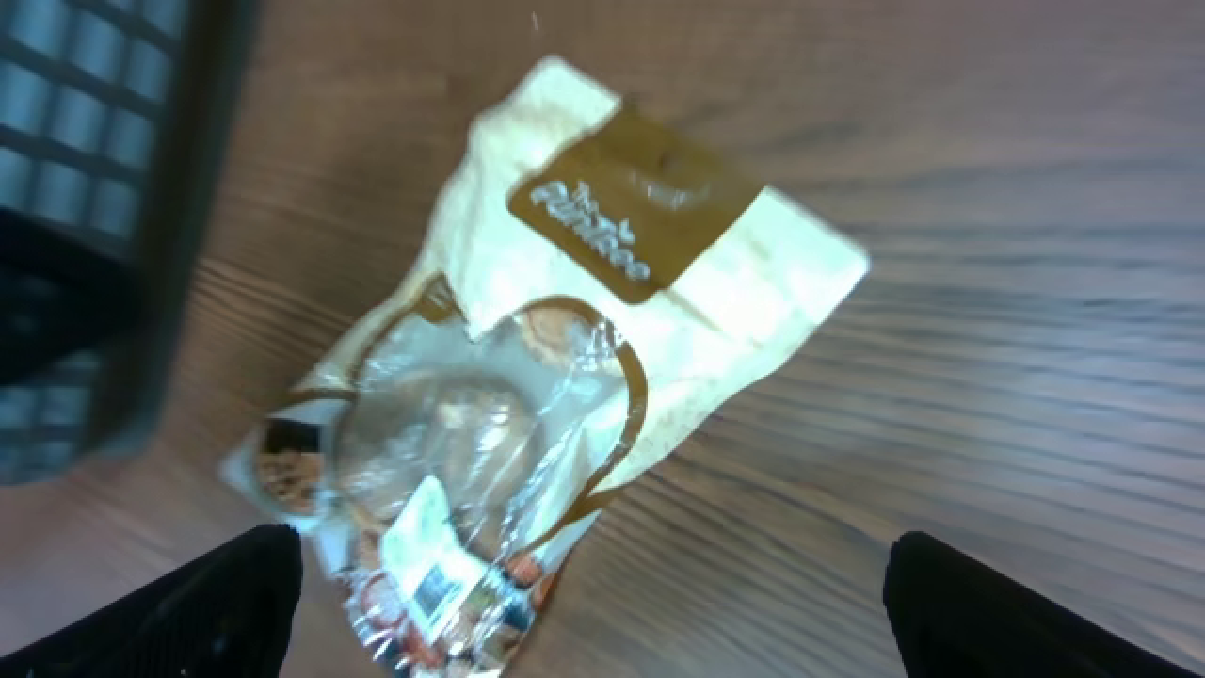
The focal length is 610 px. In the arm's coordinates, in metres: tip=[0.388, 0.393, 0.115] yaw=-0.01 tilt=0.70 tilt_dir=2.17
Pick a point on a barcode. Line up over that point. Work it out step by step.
Barcode: at (437, 590)
Where the gripper would land: (756, 486)
Gap right in the image ≈ -0.107 m
Gap up in the image ≈ -0.039 m
Image right, in the arm's axes = (cos(yaw), sin(yaw)) = (cos(-0.01), sin(-0.01)) = (1.000, -0.010)
Image up, in the arm's axes = (-sin(yaw), cos(yaw)) = (0.010, 1.000)
Move = gap right × image right + gap up × image up = -0.107 × (1.000, -0.010) + (-0.039) × (0.010, 1.000) = (-0.107, -0.038) m
Goal = tip + move = (0.388, 0.393) + (-0.107, -0.038) = (0.281, 0.355) m
Length of the move = √((-0.107)² + (-0.038)²) = 0.114 m
Lined up already (within 0.02 m)? 0.114 ≥ 0.02, so no
